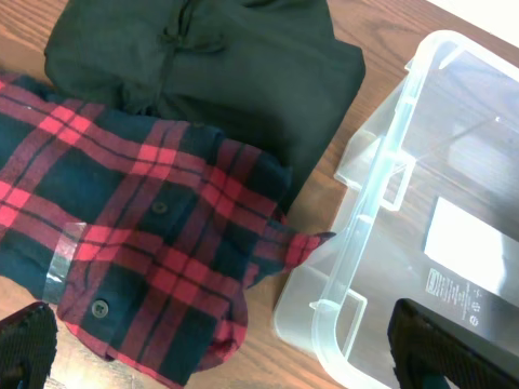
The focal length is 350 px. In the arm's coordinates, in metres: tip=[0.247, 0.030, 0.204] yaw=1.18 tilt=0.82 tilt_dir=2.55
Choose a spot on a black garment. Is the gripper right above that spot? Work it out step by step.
Black garment: pixel (238, 65)
Where the gripper would land: (168, 319)
Gap right in the image ≈ 0.055 m
Gap up in the image ≈ 0.223 m
Image right, in the arm's axes = (cos(yaw), sin(yaw)) = (cos(1.18), sin(1.18)) = (0.381, 0.925)
Image up, in the arm's axes = (-sin(yaw), cos(yaw)) = (-0.925, 0.381)
Move = gap right × image right + gap up × image up = 0.055 × (0.381, 0.925) + 0.223 × (-0.925, 0.381) = (-0.185, 0.136) m
New position = tip + move = (0.247, 0.030) + (-0.185, 0.136) = (0.062, 0.166) m
Distance to move = √((-0.185)² + 0.136²) = 0.230 m
Lined up (within 0.02 m)? 0.230 ≥ 0.02, so no
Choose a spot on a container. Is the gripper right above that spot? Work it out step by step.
Container: pixel (449, 160)
Where the gripper would land: (168, 319)
Gap right in the image ≈ 0.289 m
Gap up in the image ≈ 0.160 m
Image right, in the arm's axes = (cos(yaw), sin(yaw)) = (cos(1.18), sin(1.18)) = (0.381, 0.925)
Image up, in the arm's axes = (-sin(yaw), cos(yaw)) = (-0.925, 0.381)
Move = gap right × image right + gap up × image up = 0.289 × (0.381, 0.925) + 0.160 × (-0.925, 0.381) = (-0.038, 0.328) m
New position = tip + move = (0.247, 0.030) + (-0.038, 0.328) = (0.209, 0.358) m
Distance to move = √((-0.038)² + 0.328²) = 0.330 m
Lined up (within 0.02 m)? 0.330 ≥ 0.02, so no
